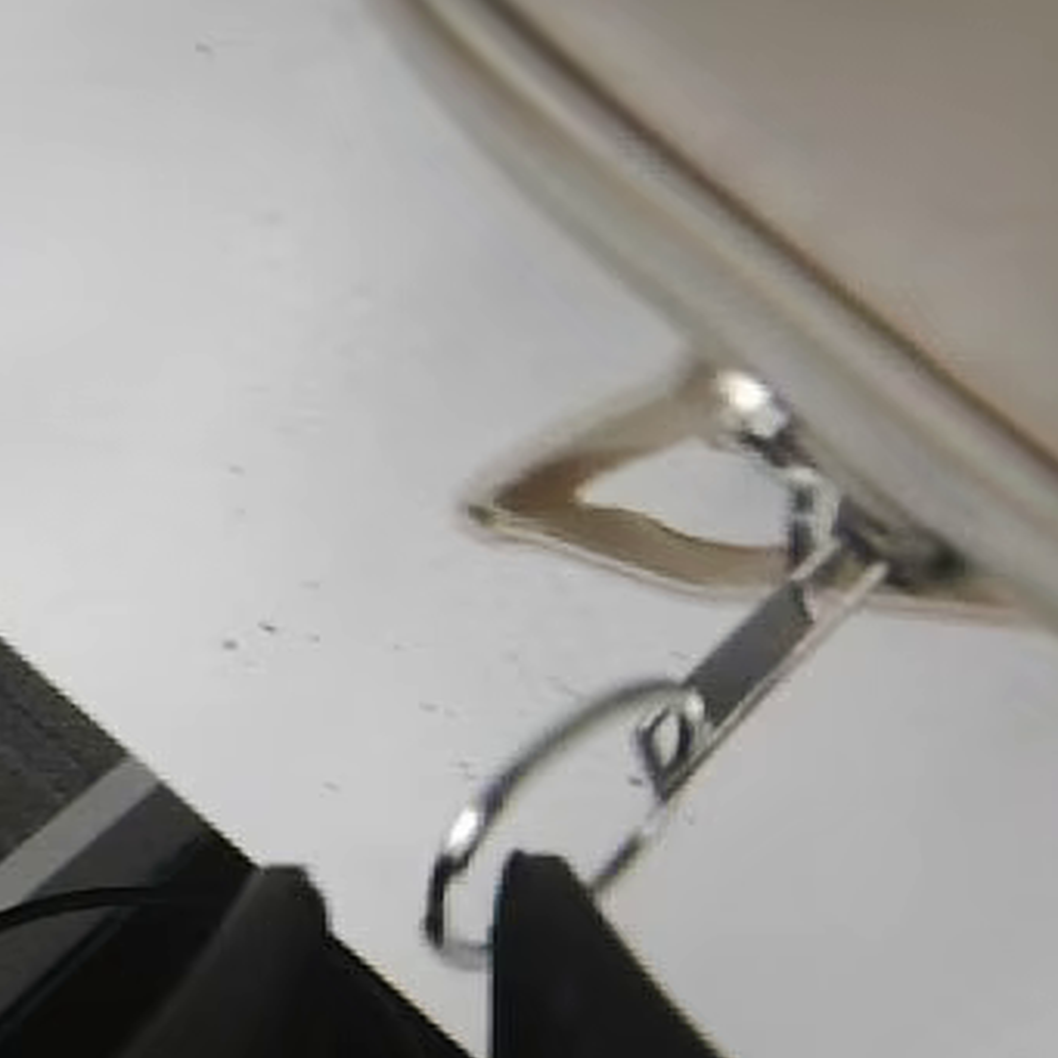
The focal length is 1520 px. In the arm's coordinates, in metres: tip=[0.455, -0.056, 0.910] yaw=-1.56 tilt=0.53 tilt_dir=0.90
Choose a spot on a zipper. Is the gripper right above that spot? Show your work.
Zipper: pixel (805, 575)
Spot straight below the gripper: (746, 742)
Gap right in the picture ≈ 0.008 m
Gap up in the picture ≈ 0.027 m
Picture right, in the arm's axes = (cos(yaw), sin(yaw)) = (cos(-1.56), sin(-1.56)) = (0.011, -1.000)
Picture up, in the arm's axes = (-sin(yaw), cos(yaw)) = (1.000, 0.011)
Move = gap right × picture right + gap up × picture up = 0.008 × (0.011, -1.000) + 0.027 × (1.000, 0.011) = (0.027, -0.008) m
Target = tip + move = (0.455, -0.056) + (0.027, -0.008) = (0.482, -0.064) m
Length of the move = √(0.027² + (-0.008)²) = 0.028 m
Lined up (within 0.02 m)? 0.028 ≥ 0.02, so no
